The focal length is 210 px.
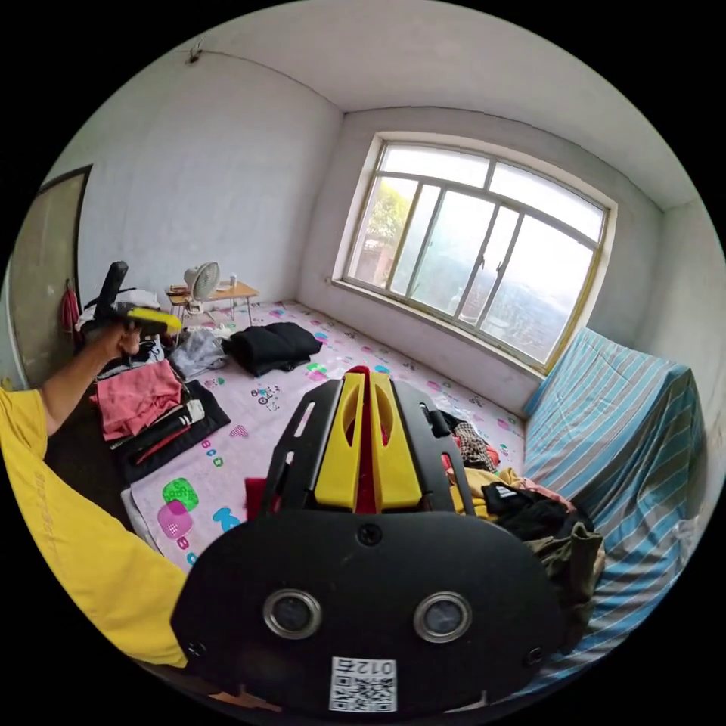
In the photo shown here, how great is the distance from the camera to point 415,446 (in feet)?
0.24

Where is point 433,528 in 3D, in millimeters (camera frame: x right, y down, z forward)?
(18, 42, 44)

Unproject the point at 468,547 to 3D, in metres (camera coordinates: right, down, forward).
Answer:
(0.027, 0.046, 0.039)

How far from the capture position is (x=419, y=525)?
0.149 feet

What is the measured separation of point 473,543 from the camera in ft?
0.13

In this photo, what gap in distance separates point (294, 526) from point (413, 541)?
0.101 feet

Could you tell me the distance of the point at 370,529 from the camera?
0.05m

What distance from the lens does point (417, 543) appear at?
0.136 ft

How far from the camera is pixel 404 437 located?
0.255 feet

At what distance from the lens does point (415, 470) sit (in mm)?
67

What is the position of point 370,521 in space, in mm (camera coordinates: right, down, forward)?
(2, 40, 47)

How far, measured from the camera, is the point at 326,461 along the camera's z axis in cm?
6.9

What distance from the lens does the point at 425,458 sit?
69 mm

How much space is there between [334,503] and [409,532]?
2.5 centimetres

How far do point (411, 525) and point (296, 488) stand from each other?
0.121ft
